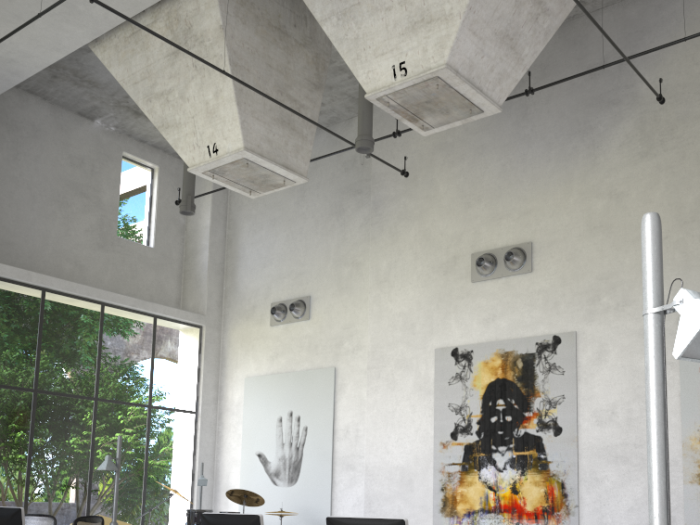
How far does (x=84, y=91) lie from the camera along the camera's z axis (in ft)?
50.0

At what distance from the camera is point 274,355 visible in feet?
51.2

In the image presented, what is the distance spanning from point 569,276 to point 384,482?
14.2 ft

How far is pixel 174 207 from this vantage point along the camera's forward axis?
57.3 feet

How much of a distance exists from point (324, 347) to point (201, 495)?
3605 mm

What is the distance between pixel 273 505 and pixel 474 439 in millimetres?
4704

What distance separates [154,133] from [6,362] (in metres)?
16.4

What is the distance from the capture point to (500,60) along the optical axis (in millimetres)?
9424

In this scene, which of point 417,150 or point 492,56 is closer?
point 492,56

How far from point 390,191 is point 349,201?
4.62 ft

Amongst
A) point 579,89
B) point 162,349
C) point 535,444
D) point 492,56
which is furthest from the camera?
point 162,349

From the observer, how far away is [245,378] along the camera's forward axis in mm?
15940

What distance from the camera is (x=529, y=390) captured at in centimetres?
1143

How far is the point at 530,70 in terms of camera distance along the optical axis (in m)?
12.9

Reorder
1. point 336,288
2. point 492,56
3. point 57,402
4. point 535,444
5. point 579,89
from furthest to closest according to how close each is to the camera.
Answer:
point 57,402
point 336,288
point 579,89
point 535,444
point 492,56

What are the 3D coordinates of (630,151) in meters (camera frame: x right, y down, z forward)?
(3.85, -1.50, 11.45)

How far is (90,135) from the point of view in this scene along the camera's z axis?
16.2 m

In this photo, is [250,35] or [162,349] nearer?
[250,35]

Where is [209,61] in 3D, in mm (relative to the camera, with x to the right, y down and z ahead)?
(-1794, -2522, 11003)

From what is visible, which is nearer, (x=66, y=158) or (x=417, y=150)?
(x=417, y=150)

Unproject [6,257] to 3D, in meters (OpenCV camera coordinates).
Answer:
(-5.89, -0.06, 14.37)

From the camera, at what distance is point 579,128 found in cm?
1207

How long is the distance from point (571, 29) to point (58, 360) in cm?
2723
